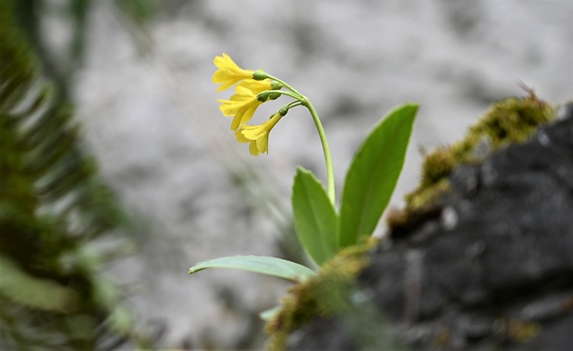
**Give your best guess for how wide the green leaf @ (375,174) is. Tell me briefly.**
About 23mm.

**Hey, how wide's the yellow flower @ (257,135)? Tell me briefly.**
Just about 16mm.

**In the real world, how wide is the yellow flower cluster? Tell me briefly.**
About 30mm.

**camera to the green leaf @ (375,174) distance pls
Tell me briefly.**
Close to 533mm.

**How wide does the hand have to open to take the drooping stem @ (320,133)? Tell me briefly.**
Maybe 3mm.

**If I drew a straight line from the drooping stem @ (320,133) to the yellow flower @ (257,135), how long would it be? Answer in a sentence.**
It's about 42mm.

